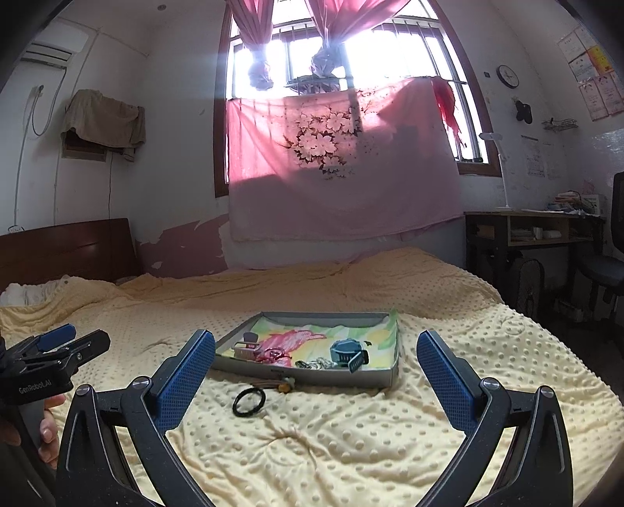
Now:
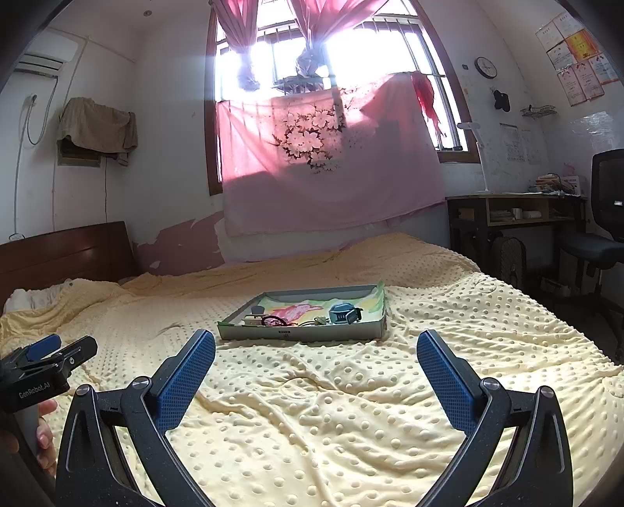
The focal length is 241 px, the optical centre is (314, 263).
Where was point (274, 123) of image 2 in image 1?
[286, 124]
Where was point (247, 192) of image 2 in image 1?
[254, 196]
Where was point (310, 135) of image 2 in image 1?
[324, 139]
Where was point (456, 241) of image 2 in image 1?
[472, 257]
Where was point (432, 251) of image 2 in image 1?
[450, 273]
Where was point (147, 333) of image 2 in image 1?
[134, 347]
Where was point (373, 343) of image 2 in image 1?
[381, 397]
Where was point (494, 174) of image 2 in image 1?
[514, 188]
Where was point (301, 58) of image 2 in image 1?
[317, 57]
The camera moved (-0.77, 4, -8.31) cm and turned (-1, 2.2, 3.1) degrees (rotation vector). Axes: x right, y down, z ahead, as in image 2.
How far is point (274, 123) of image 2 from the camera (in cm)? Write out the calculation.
In image 1: (286, 124)
Lens distortion: too large to triangulate
Depth by eye ≈ 130.7 cm
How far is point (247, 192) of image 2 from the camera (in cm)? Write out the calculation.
In image 1: (254, 196)
Lens distortion: small
Without the rotation = (254, 196) rotated by (1, -2.2, -3.1) degrees = (240, 194)
Parallax in x = 240 - 247 = -7 px, too small to triangulate
Depth by eye ≈ 138.7 cm
